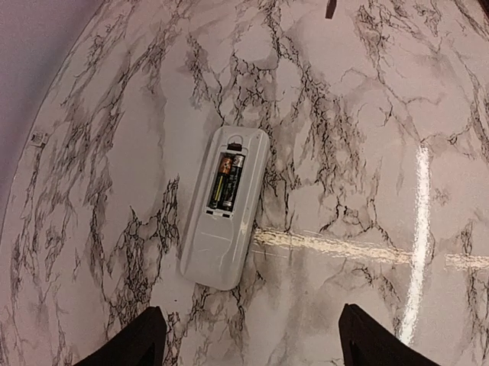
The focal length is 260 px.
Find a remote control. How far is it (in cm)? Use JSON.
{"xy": [218, 248], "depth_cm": 18.5}
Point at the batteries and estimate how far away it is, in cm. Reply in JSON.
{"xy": [230, 181], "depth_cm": 19.9}
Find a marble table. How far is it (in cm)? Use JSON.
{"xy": [367, 114], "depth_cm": 21.2}
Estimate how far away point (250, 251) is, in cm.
20.1
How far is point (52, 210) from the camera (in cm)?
25.9
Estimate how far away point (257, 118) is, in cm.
23.2
